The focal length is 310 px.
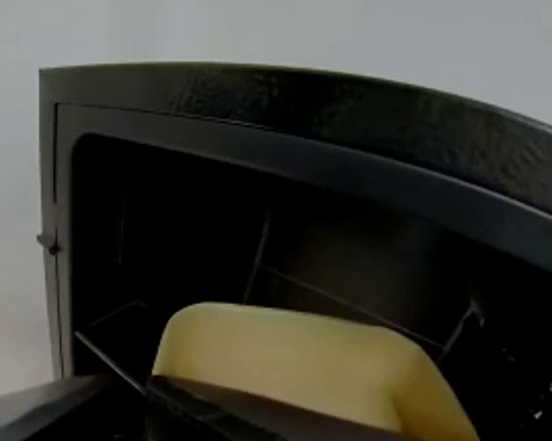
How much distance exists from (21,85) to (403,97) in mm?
517

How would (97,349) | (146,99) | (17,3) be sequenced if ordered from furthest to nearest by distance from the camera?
(17,3) → (97,349) → (146,99)

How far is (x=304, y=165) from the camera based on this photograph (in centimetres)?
10.3

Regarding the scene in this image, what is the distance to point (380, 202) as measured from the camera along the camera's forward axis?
0.10m

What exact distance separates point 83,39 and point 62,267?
48.0 cm

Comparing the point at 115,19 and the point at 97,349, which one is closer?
the point at 97,349

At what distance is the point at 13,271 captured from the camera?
0.41 m

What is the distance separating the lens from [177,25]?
1.472ft

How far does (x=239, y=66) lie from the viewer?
10.2 centimetres

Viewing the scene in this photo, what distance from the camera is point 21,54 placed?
33.3 cm

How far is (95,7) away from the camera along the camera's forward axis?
0.43 m

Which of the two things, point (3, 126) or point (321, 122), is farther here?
point (3, 126)

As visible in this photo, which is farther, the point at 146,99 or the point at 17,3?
the point at 17,3

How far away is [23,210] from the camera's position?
40.4 centimetres

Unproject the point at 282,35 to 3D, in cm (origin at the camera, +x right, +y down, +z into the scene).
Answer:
(2.5, -25.5, 42.4)

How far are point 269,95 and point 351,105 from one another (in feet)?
0.08

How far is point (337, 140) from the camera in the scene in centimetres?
9.8

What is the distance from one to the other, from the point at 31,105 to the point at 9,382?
594 mm

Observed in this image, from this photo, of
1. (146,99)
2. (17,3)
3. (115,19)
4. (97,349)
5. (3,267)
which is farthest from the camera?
(115,19)

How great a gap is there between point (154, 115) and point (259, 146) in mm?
47

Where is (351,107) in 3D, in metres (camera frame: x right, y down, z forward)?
(0.023, -0.032, 0.095)

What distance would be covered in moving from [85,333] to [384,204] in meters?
0.19

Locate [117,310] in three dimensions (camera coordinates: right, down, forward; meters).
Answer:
(-0.112, 0.069, 0.203)
